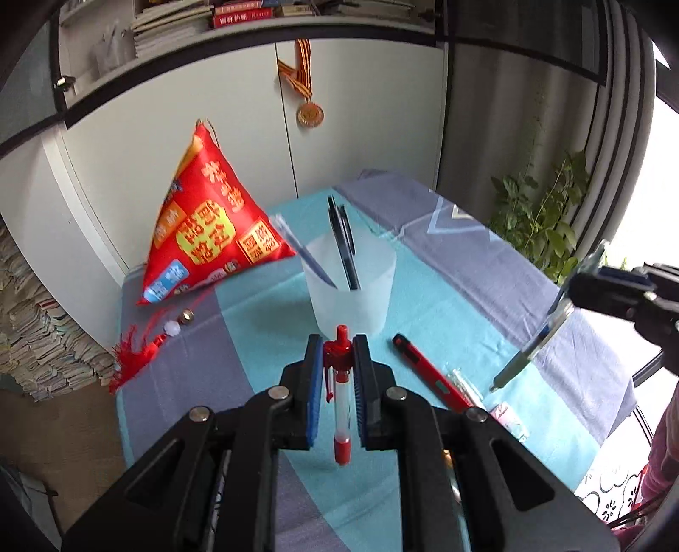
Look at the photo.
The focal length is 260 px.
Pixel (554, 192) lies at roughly 478 millimetres from the camera.
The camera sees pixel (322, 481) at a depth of 165 millimetres.
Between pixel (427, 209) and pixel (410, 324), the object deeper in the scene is pixel (427, 209).
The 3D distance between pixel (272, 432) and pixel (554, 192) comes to 755 millimetres.
